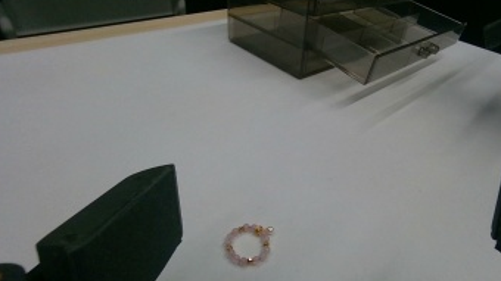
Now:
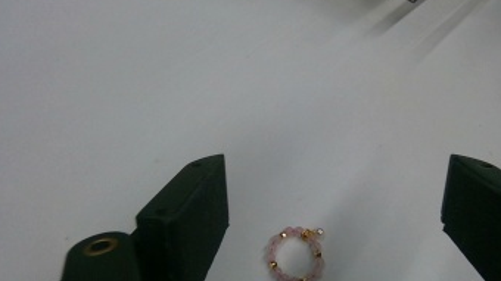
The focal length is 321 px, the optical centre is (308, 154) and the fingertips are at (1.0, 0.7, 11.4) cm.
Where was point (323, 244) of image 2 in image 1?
[273, 239]
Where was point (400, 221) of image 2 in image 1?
[340, 229]
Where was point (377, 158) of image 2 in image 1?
[327, 186]
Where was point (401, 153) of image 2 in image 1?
[347, 185]
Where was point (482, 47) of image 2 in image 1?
[422, 122]
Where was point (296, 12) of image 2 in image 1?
[280, 89]
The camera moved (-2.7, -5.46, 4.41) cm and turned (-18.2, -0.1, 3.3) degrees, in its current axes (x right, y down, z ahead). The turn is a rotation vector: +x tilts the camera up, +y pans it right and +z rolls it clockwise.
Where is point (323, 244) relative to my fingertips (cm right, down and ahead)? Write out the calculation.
Match in image 1: (273, 239)
Lens distortion: small
Corrected for the turn = (273, 239) rotated by (18.2, 0.1, -3.3) degrees = (277, 137)
Shift in y = 137 - 244 = -107 px
Pixels from centre = 137 - 154 = -17 px
Depth = (focal length * move down - pixels from centre * move ahead) / shift = (321 * (-5.46) - (-17) * 4.41) / (-107) = (-1752.66 - (-74.97)) / (-107) = -1677.69 / (-107) = 15.7 cm
Right of the camera = (x - centre x) * depth / focal length = (323 - 308) * 15.7 / 321 = 0.7 cm
Down from the camera = (y - centre y) * depth / focal length = (244 - 154) * 15.7 / 321 = 4.4 cm
Offset = (right, down, depth) - fingertips = (0.7, 4.4, 15.7) - (1.0, 0.7, 11.4) = (-0.3, 3.7, 4.3) cm
Between the fingers? no
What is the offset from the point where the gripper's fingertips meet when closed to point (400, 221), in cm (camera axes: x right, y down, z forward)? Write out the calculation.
Match in image 1: (340, 229)
Lens distortion: small
Corrected for the turn = (340, 229) rotated by (18.2, 0.1, -3.3) degrees = (341, 124)
Shift in y = 124 - 221 = -97 px
Pixels from centre = 124 - 154 = -30 px
Depth = (focal length * move down - pixels from centre * move ahead) / shift = (321 * (-5.46) - (-30) * 4.41) / (-97) = (-1752.66 - (-132.3)) / (-97) = -1620.36 / (-97) = 16.7 cm
Right of the camera = (x - centre x) * depth / focal length = (400 - 308) * 16.7 / 321 = 4.8 cm
Down from the camera = (y - centre y) * depth / focal length = (221 - 154) * 16.7 / 321 = 3.5 cm
Offset = (right, down, depth) - fingertips = (4.8, 3.5, 16.7) - (1.0, 0.7, 11.4) = (3.8, 2.8, 5.3) cm
Between the fingers? no
